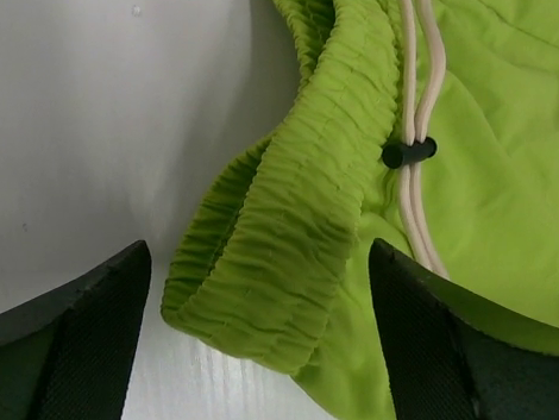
Along the approach direction, how far is the white drawstring at pixel (410, 100) past the fingertips in centimeters? A rough figure will do.
About 4 cm.
aim check on the white drawstring at pixel (410, 100), tolerance 3 cm
No
